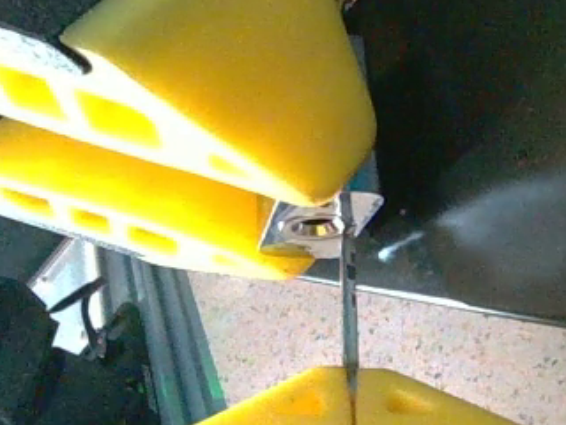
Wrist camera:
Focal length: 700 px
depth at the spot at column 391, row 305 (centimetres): 36.1
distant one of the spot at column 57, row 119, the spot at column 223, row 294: spot at column 223, row 294
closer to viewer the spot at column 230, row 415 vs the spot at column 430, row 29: spot at column 230, row 415
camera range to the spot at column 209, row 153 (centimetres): 8.5
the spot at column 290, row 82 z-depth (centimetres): 8.5
